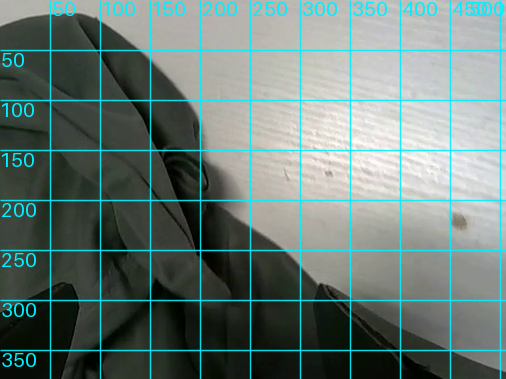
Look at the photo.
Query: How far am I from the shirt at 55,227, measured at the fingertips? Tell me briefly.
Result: About 0.093 m.
